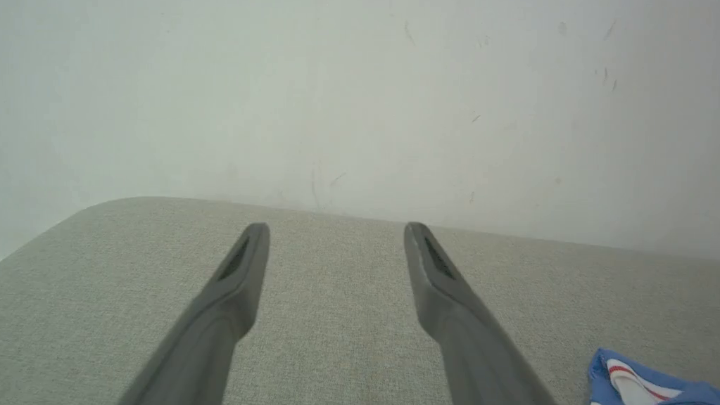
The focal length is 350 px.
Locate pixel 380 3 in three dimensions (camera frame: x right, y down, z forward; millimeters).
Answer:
(27, -271, 456)

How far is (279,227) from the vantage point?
421 mm

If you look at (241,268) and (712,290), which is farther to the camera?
(712,290)

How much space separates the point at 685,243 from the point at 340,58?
66.1cm

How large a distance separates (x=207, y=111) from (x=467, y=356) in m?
0.580

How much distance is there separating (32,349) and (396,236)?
0.343 meters

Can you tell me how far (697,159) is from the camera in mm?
525

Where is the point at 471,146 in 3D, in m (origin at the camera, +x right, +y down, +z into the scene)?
(0.173, -0.088, 0.543)

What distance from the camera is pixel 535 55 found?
47.4 centimetres

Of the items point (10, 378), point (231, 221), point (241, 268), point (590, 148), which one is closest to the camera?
point (241, 268)

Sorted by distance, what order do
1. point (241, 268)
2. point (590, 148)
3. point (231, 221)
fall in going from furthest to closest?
1. point (590, 148)
2. point (231, 221)
3. point (241, 268)

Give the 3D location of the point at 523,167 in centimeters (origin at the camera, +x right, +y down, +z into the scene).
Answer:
(25.9, -5.5, 55.4)

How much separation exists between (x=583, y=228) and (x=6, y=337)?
73.7cm

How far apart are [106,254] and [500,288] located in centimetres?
39.4

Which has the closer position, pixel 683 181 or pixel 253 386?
pixel 253 386

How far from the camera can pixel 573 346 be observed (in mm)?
281

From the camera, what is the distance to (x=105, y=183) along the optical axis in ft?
2.081

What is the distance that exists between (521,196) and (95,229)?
60.4 cm

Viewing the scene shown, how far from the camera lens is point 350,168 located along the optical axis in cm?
57.8

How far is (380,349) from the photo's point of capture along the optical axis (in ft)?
0.853

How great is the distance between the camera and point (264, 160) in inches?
23.01

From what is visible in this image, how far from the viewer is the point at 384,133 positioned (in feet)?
1.788

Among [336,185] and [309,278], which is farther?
[336,185]
